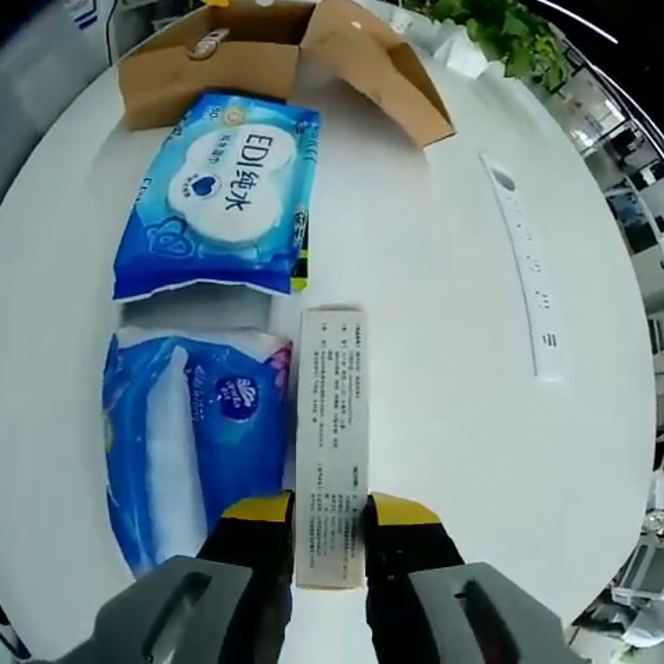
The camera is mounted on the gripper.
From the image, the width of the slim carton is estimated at 0.027 metres.
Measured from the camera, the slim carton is 0.111 metres away.
